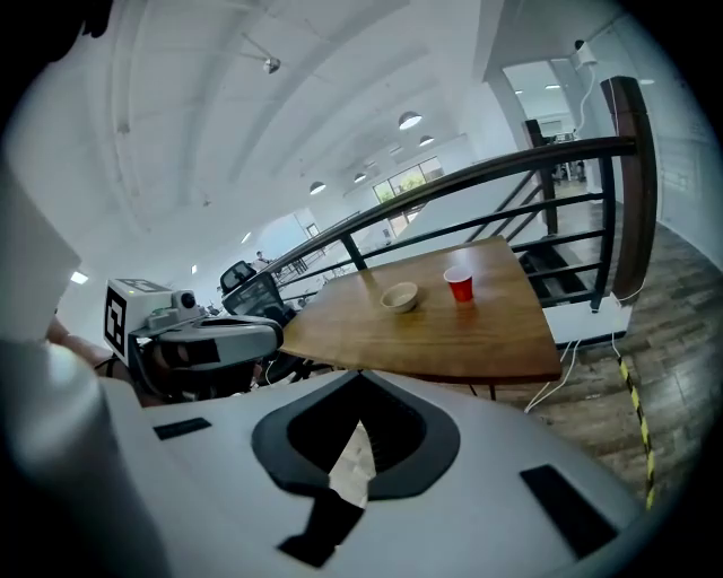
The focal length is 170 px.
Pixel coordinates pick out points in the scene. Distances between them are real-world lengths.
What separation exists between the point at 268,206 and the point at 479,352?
6562 millimetres

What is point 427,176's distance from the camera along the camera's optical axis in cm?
575.9

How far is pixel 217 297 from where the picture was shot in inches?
191.11

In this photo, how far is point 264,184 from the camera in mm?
4520

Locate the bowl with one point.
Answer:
(398, 299)

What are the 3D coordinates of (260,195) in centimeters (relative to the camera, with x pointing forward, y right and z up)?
(464.2, -310.8, 298.6)

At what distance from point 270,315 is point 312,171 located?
596.4cm

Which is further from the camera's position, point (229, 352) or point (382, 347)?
point (382, 347)

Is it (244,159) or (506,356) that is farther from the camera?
(244,159)

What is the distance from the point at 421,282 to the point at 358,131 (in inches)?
234.01

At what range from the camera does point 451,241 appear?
2053 mm

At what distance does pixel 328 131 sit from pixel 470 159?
4.79m

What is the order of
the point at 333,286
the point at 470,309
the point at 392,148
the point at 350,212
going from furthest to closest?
the point at 350,212 > the point at 392,148 > the point at 333,286 > the point at 470,309

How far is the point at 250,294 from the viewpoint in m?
1.36

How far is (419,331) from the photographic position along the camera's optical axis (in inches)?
15.81

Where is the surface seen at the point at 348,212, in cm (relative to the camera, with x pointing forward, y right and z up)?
(746.7, -41.8, 351.5)

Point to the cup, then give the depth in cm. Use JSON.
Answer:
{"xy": [460, 286], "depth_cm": 37.4}

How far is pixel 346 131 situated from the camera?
3.95m

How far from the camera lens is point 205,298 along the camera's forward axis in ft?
14.92
